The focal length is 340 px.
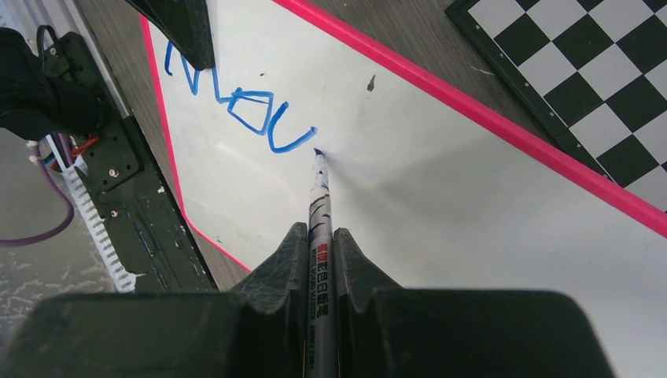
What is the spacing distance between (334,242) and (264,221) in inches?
6.31

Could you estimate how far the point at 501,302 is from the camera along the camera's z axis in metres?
0.034

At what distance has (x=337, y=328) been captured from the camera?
8.9 centimetres

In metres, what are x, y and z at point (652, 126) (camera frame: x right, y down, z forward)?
(0.281, -0.058, 0.293)

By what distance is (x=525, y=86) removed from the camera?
31.2cm

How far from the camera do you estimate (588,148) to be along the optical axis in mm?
304

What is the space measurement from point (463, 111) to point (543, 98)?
0.246m

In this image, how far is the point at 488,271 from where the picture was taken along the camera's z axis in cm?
16.0

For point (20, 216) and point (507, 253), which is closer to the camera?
point (507, 253)

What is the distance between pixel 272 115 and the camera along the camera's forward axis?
0.611 ft

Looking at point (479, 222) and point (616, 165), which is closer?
point (479, 222)

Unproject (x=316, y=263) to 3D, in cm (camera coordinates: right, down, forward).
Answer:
(-0.4, 2.3, 11.4)

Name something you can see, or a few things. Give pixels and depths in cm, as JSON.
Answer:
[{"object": "checkered board", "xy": [598, 87], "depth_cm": 29.9}, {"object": "marker", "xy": [320, 197], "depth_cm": 14.9}]

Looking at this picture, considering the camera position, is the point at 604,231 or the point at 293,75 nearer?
the point at 604,231

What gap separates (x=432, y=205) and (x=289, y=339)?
0.108 m

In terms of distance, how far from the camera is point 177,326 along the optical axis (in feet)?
0.105

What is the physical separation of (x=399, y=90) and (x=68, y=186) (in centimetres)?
48.9

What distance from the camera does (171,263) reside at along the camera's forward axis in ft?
1.387
